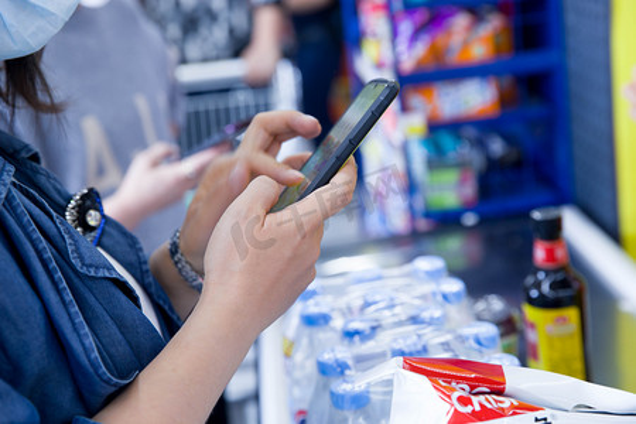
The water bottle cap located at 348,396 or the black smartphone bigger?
The black smartphone.

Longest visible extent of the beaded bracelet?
2.2 in.

